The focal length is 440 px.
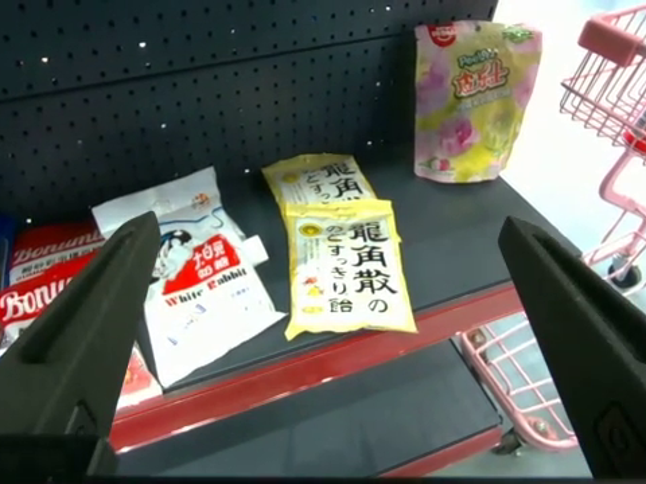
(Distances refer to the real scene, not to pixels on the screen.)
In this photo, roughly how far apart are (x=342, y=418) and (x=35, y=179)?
0.61 metres

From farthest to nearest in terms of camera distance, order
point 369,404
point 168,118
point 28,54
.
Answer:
point 369,404
point 168,118
point 28,54

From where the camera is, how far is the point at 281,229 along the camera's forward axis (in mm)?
553

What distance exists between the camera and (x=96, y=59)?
460 mm

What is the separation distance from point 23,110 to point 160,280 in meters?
0.24

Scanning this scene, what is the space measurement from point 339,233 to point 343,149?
0.19m

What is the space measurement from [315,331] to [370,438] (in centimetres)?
42.2

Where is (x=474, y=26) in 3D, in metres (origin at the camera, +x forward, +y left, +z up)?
(0.570, -0.190, 0.272)

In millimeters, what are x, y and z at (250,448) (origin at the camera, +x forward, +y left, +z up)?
(738, 122, -352)

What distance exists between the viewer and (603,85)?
1.769 feet

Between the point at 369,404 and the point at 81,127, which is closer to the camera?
the point at 81,127

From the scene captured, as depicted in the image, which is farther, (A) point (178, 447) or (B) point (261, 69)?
(A) point (178, 447)

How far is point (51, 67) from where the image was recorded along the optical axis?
1.471 feet

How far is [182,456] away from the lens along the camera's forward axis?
2.356 ft

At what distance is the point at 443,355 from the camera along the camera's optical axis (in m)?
0.87

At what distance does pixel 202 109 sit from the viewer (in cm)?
54.1

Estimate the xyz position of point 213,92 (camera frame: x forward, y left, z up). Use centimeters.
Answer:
(53.3, 13.3, 18.2)

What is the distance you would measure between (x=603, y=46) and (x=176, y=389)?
1.908 ft

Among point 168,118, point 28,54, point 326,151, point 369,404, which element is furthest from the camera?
point 369,404

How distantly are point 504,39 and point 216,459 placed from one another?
756mm

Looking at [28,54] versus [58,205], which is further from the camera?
[58,205]

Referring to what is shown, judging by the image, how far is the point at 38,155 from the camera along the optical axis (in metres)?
0.50

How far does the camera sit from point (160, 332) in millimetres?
424
